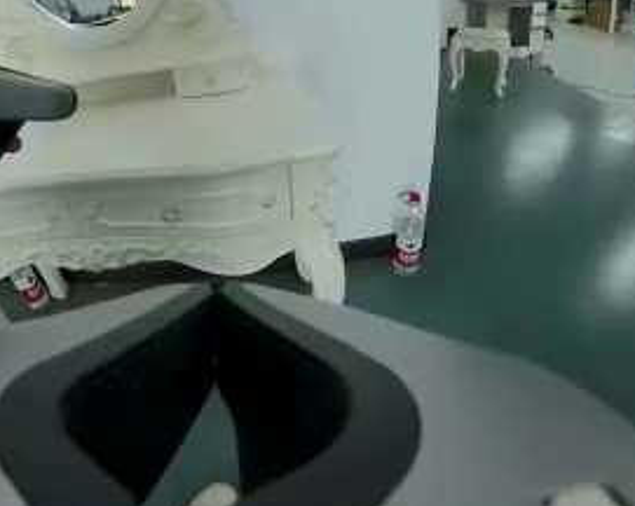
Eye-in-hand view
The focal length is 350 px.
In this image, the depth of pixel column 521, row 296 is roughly 1.33 m.
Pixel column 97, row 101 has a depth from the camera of 0.72 m.
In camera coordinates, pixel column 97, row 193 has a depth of 0.53 m.
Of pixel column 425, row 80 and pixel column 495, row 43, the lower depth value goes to pixel column 425, row 80.
